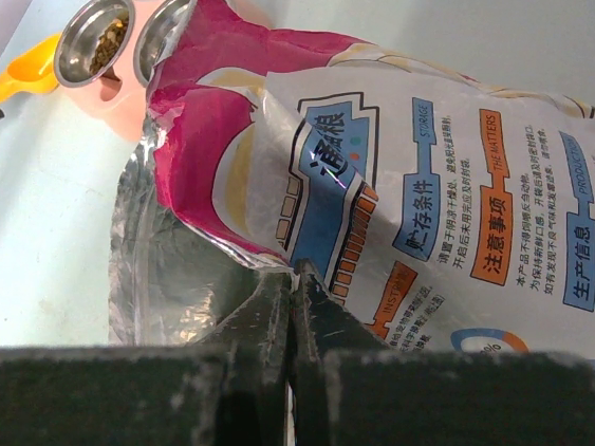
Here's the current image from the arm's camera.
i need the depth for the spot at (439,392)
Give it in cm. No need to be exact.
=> 3 centimetres
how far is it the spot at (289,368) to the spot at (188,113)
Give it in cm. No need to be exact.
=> 8 centimetres
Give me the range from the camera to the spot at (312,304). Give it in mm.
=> 103 millimetres
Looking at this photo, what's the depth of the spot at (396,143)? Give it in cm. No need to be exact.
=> 15 centimetres
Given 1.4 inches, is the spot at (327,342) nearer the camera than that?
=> no
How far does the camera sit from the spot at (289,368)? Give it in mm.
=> 80 millimetres
